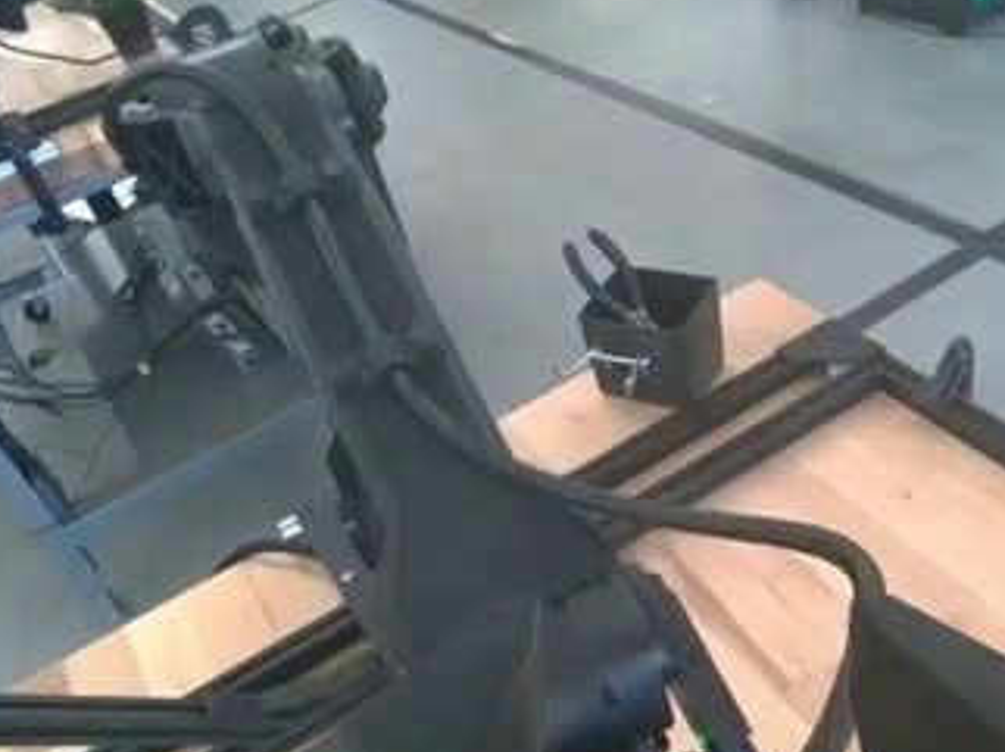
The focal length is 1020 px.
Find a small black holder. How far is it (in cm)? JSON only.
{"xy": [656, 363], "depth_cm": 79.1}
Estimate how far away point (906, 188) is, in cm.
277.6
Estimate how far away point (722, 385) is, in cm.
81.3
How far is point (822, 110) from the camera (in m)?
3.22
